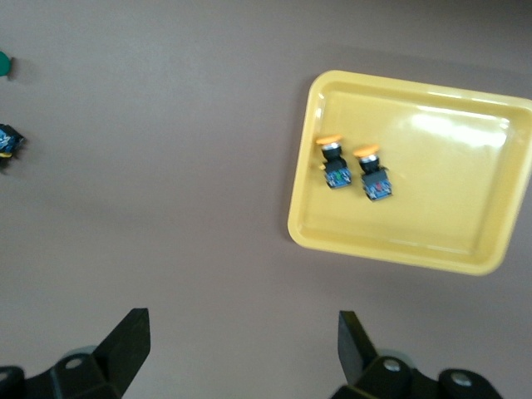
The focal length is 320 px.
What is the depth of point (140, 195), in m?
0.534
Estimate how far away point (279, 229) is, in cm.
53.1
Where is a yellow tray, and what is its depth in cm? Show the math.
Pixel: (466, 190)
Edges: (398, 263), (427, 84)
Span in pixels = √((427 - 398)² + (263 - 84)²) = 181 px
Physical span ≈ 27.0 cm
Depth = focal length × physical span / span in pixels = 320 × 27.0 / 181 = 47.7 cm
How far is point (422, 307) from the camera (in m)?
0.541
